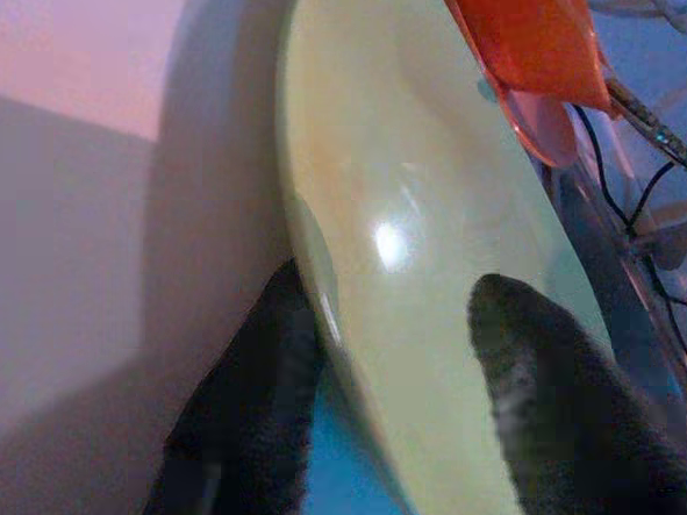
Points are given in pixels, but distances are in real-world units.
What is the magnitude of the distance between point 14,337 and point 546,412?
8.2 cm

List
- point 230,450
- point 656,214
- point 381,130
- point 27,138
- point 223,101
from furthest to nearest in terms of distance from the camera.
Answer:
1. point 656,214
2. point 381,130
3. point 223,101
4. point 27,138
5. point 230,450

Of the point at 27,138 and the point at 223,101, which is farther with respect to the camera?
the point at 223,101

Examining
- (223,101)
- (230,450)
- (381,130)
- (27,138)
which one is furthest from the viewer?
(381,130)

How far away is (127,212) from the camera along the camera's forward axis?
0.087m

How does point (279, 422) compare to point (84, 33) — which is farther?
point (84, 33)

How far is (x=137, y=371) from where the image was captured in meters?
0.081

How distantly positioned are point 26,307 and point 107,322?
0.012 m

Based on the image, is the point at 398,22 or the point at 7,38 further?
the point at 398,22

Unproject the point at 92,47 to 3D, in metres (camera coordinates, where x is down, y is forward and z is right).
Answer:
(-0.041, 0.090, -0.048)

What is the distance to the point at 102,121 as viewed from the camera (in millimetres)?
89

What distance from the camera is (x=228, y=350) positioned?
0.071 meters

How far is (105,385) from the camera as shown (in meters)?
0.077

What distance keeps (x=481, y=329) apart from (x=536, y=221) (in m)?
0.170

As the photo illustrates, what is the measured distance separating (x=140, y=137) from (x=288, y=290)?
0.044 meters

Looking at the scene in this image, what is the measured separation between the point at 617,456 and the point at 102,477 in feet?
0.247

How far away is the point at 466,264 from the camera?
0.182 m

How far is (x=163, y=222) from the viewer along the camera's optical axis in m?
0.092

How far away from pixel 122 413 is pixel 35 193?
39mm

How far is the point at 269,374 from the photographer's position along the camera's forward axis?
6.6 centimetres

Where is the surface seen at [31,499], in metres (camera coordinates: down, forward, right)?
(0.035, 0.067, -0.045)

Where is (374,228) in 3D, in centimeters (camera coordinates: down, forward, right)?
(-0.8, 13.9, 0.9)

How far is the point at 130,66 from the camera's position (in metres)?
0.096
